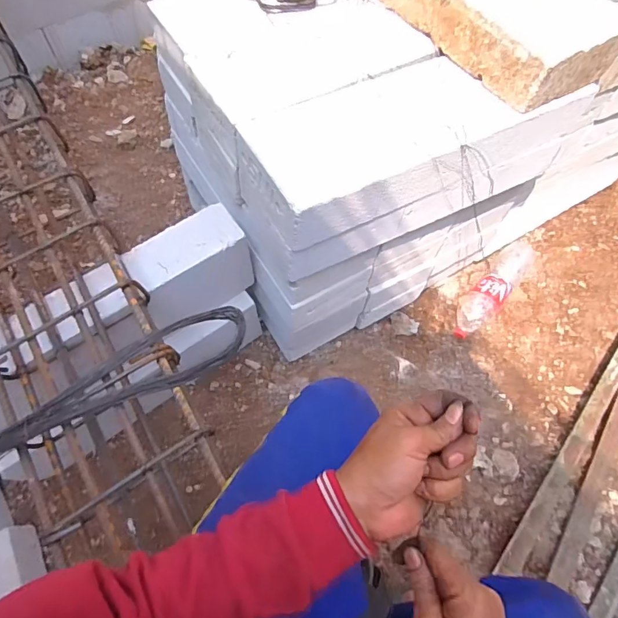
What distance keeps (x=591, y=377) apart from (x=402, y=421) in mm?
1004

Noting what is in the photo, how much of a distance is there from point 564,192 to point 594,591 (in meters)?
0.930

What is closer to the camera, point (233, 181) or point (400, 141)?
point (400, 141)

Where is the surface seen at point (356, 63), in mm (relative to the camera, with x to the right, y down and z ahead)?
(80, -418, 754)

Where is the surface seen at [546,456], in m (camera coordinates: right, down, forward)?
(0.540, 0.332, 1.096)

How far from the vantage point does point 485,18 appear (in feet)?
2.237

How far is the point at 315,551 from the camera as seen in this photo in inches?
13.85

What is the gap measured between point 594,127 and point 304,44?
0.689 m

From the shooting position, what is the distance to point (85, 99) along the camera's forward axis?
149.6 centimetres

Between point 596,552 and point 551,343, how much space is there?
0.470m

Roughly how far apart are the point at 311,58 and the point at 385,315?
67.8 cm

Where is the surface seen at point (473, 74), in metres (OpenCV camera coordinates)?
(0.272, -0.394, 0.752)

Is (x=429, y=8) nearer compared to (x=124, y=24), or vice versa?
(x=429, y=8)

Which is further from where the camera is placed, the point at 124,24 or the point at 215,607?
the point at 124,24

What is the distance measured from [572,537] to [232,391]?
0.792 metres

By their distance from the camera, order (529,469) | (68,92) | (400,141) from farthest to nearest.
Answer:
(68,92) → (529,469) → (400,141)

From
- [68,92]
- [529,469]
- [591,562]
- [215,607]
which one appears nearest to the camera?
[215,607]

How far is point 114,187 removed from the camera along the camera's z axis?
4.531ft

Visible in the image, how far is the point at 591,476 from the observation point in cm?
106.4

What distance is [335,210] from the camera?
0.650m

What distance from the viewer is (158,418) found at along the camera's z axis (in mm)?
1092

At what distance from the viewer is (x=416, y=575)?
40.1 cm

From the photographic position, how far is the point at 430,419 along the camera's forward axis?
0.389m
